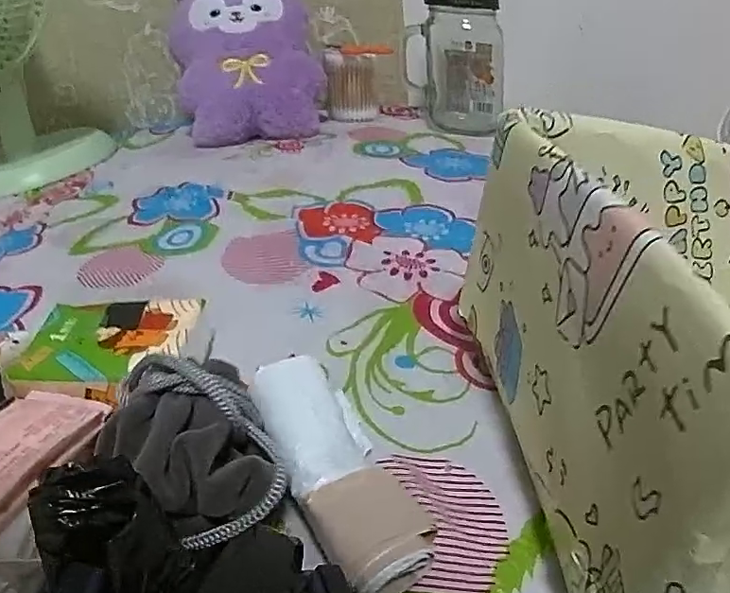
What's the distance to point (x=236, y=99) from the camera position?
About 516 mm.

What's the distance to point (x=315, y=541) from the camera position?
About 156 mm.

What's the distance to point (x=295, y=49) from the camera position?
About 538 mm.

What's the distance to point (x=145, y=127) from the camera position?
About 646 mm.

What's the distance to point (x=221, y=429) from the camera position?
About 156 mm.

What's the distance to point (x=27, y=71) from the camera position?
About 582 mm.

